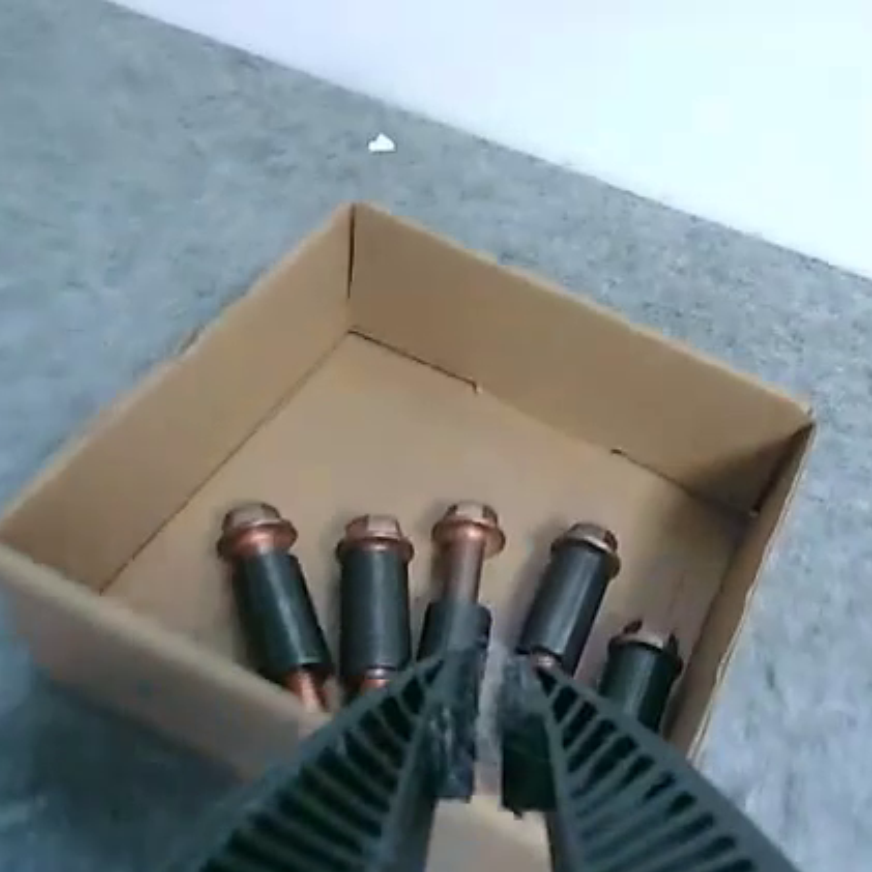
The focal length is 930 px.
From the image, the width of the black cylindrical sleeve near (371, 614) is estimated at 1.7 cm.
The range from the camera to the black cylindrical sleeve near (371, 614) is 23.7 cm.
